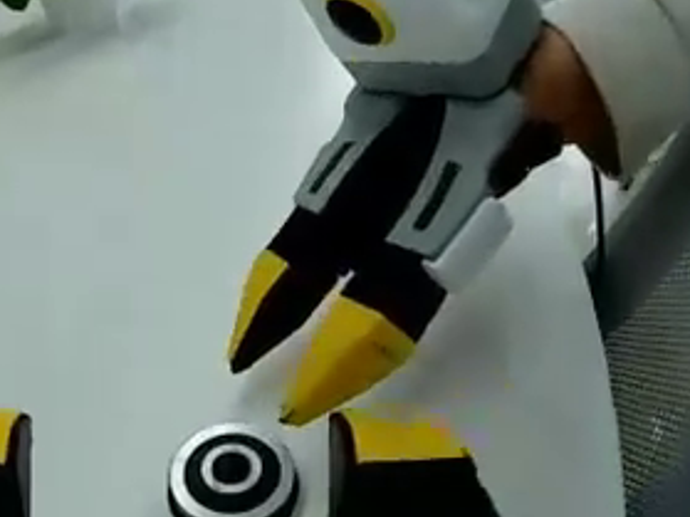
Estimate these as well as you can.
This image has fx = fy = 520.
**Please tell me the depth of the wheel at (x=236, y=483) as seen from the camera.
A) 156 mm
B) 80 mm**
A)

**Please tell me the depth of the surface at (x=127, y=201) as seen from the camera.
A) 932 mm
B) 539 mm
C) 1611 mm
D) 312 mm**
D)

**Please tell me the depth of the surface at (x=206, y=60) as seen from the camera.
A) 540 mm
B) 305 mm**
A)

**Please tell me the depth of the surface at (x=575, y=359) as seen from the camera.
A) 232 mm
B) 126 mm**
A)

